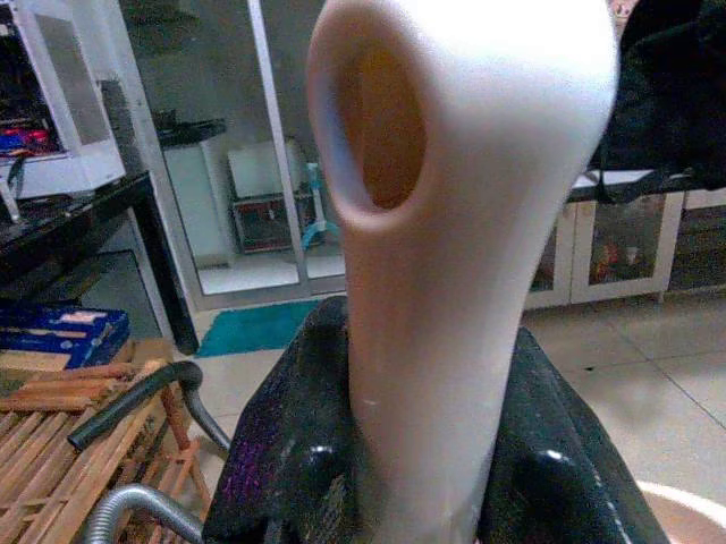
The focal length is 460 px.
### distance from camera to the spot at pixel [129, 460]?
762 millimetres

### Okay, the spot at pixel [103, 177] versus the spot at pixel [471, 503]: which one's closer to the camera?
The spot at pixel [471, 503]

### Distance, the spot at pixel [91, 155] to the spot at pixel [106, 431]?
736 millimetres

